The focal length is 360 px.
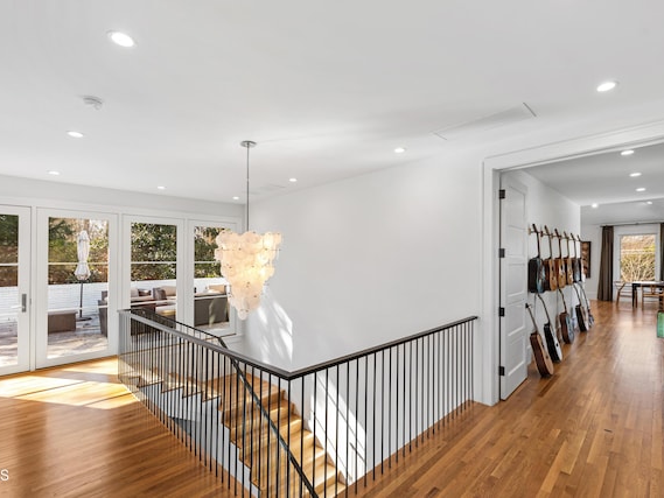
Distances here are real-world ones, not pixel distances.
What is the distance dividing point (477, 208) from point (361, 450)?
349 centimetres

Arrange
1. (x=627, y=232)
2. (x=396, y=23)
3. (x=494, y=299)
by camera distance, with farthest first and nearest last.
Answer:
(x=627, y=232) → (x=494, y=299) → (x=396, y=23)

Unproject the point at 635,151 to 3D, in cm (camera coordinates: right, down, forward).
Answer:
(326, -105, 370)

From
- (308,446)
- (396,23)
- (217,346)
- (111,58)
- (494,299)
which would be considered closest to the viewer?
(396,23)

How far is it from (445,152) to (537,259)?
2026 mm

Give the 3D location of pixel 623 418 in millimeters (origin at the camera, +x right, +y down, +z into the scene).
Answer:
(2603, 1510, 3079)

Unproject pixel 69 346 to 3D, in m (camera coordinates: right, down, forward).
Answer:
(-4.04, 1.51, 5.63)

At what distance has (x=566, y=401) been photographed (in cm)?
346

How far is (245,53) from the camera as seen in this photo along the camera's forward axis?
203 cm

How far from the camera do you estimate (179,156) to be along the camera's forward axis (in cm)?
412

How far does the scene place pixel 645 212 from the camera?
9.01 m

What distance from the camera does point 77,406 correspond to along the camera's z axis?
4.00 m

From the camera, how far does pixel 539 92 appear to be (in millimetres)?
2421

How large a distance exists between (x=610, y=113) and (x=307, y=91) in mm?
2361

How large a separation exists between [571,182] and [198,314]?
268 inches

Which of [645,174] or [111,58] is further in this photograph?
[645,174]

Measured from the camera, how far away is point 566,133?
2.96m

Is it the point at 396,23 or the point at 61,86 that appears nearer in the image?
the point at 396,23

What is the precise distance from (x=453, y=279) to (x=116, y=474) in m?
3.43

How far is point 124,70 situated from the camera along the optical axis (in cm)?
224

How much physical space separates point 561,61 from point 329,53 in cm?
136

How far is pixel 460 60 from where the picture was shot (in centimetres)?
205
